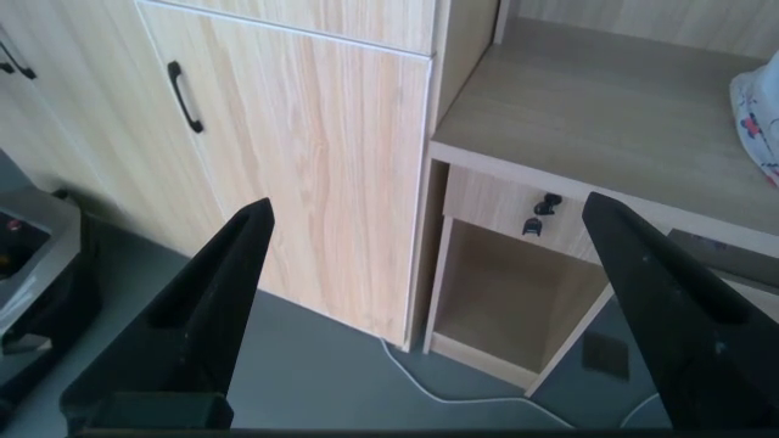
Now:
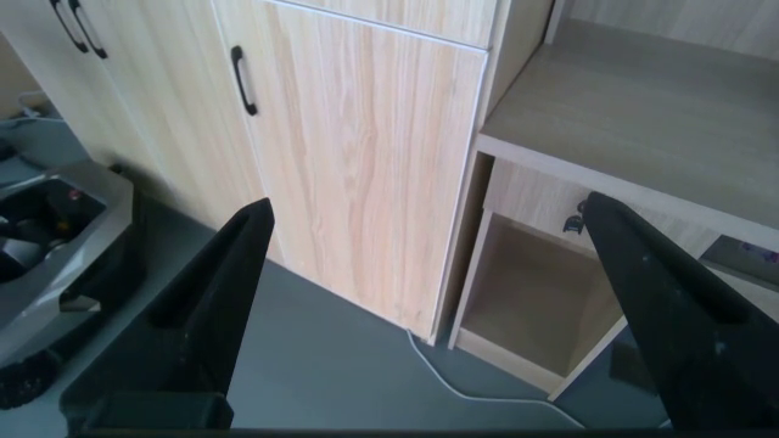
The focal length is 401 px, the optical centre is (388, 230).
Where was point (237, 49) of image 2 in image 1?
[174, 65]
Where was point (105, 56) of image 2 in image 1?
[33, 76]
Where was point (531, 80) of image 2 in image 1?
[481, 82]
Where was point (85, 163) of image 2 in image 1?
[26, 190]
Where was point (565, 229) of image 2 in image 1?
[524, 231]
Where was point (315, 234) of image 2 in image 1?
[278, 249]
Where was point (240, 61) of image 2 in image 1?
[179, 77]
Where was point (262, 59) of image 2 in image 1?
[201, 74]
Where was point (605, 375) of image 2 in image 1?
[578, 366]
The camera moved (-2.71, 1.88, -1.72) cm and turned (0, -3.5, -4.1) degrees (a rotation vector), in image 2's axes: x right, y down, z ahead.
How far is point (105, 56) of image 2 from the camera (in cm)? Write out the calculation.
Match in image 1: (33, 76)
Lens distortion: small
Without the rotation = (33, 76) rotated by (0, 3.5, 4.1) degrees = (86, 61)
Shift in x = 86 − 105 = -19 px
Pixels from centre = 86 − 388 = -302 px
Depth = (focal length × move right − pixels from centre × move ahead) ÷ shift = (401 × (-2.71) − (-302) × (-1.72)) ÷ (-19) = (-1086.71 − 519.44) ÷ (-19) = -1606.15 ÷ (-19) = 84.5 cm
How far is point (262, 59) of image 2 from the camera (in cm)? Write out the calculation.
Match in image 1: (201, 74)
Lens distortion: small
Without the rotation = (201, 74) rotated by (0, 3.5, 4.1) degrees = (241, 66)
Shift in x = 241 − 262 = -21 px
Pixels from centre = 241 − 388 = -147 px
Depth = (focal length × move right − pixels from centre × move ahead) ÷ shift = (401 × (-2.71) − (-147) × (-1.72)) ÷ (-21) = (-1086.71 − 252.84) ÷ (-21) = -1339.55 ÷ (-21) = 63.8 cm
